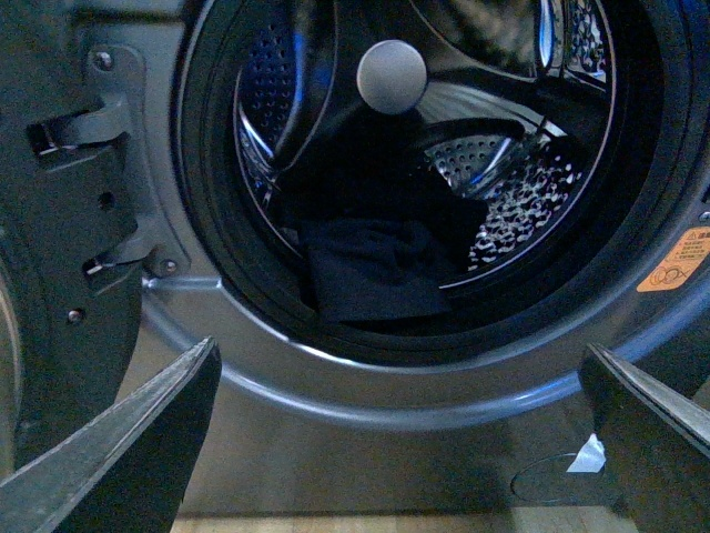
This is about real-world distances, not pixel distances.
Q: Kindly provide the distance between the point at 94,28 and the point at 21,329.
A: approx. 170 mm
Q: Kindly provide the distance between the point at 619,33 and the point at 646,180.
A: approx. 107 mm
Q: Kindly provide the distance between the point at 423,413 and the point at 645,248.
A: approx. 250 mm
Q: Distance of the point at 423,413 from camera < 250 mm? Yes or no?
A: no
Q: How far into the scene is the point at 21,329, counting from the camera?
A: approx. 229 mm
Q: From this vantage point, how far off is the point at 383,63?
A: approx. 676 mm
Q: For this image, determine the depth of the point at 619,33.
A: approx. 314 mm
